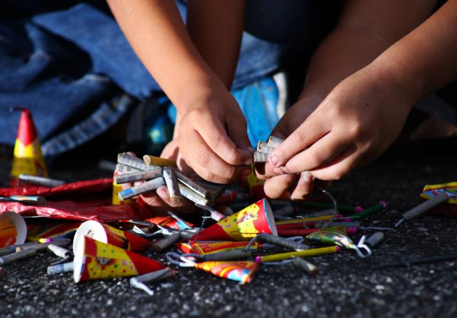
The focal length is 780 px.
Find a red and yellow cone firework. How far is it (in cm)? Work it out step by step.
Location: (27, 151)
Endpoints: (18, 184), (27, 109)
Size in the image = sqrt((27 - 18)^2 + (184 - 109)^2) = 76 px
True size: about 7.0 cm
Distance = focal length * true size / size in the image = 780 * 7.0 / 76 = 71.8 cm
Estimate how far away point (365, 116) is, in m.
0.481
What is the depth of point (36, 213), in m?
0.542
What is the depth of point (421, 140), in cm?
83.5
